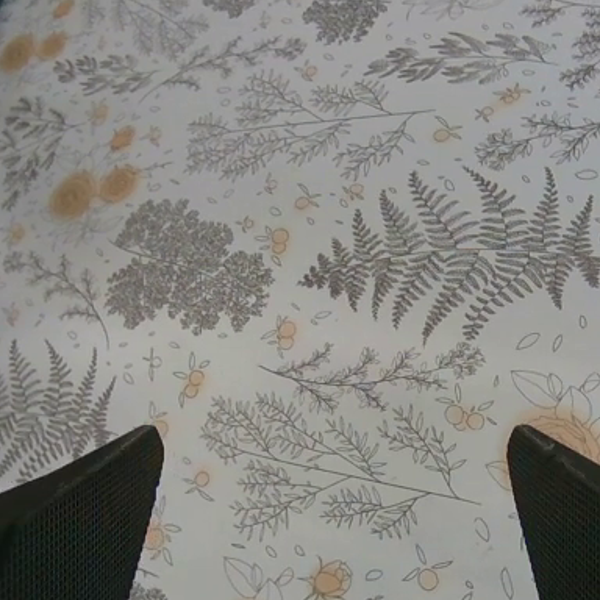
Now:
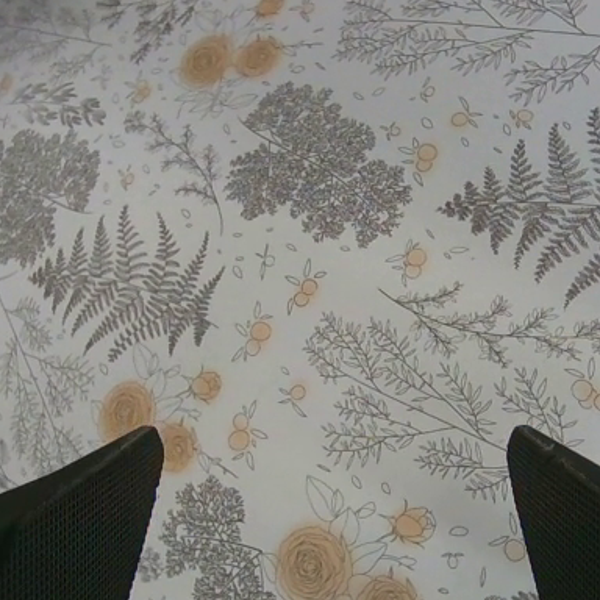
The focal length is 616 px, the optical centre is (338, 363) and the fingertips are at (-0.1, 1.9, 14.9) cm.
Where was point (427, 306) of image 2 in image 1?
[305, 371]
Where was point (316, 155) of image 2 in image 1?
[183, 258]
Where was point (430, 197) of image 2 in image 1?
[289, 274]
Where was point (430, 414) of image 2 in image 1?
[326, 470]
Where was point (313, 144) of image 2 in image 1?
[179, 249]
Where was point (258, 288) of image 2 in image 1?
[150, 389]
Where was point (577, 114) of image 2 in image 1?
[399, 179]
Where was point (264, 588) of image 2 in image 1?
out of view
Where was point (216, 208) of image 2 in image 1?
[100, 324]
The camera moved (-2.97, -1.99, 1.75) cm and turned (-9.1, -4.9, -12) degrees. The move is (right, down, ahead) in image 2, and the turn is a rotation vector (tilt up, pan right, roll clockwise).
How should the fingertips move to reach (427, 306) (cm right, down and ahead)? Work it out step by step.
Same point in image 1: (305, 371)
Lens distortion: small
Corrected for the turn = (305, 371) rotated by (9.1, 4.9, 12) degrees = (367, 272)
Disparity in x = 367 - 427 = -60 px
Pixels from centre = 367 - 338 = 29 px
Depth = (focal length × move right - pixels from centre × move ahead) / disparity = (616 × (-2.97) - 29 × 1.75) / (-60) = (-1829.52 - 50.75) / (-60) = -1880.27 / (-60) = 31.3 cm
Right of the camera = (x - centre x) × depth / focal length = (427 - 338) × 31.3 / 616 = 4.5 cm
Down from the camera = (y - centre y) × depth / focal length = (306 - 363) × 31.3 / 616 = -2.9 cm
Offset = (right, down, depth) - fingertips = (4.5, -2.9, 31.3) - (-0.1, 1.9, 14.9) = (4.6, -4.8, 16.4) cm
Would closing now pinch that exact spot? no
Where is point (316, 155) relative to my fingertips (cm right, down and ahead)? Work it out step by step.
Same point in image 1: (183, 258)
Lens distortion: small
Corrected for the turn = (183, 258) rotated by (9.1, 4.9, 12) degrees = (268, 131)
Disparity in x = 268 - 316 = -48 px
Pixels from centre = 268 - 338 = -70 px
Depth = (focal length × move right - pixels from centre × move ahead) / disparity = (616 × (-2.97) - (-70) × 1.75) / (-48) = (-1829.52 - (-122.5)) / (-48) = -1707.02 / (-48) = 35.6 cm
Right of the camera = (x - centre x) × depth / focal length = (316 - 338) × 35.6 / 616 = -1.3 cm
Down from the camera = (y - centre y) × depth / focal length = (155 - 363) × 35.6 / 616 = -12.0 cm
Offset = (right, down, depth) - fingertips = (-1.3, -12.0, 35.6) - (-0.1, 1.9, 14.9) = (-1.2, -13.9, 20.7) cm
Would closing now pinch that exact spot? no
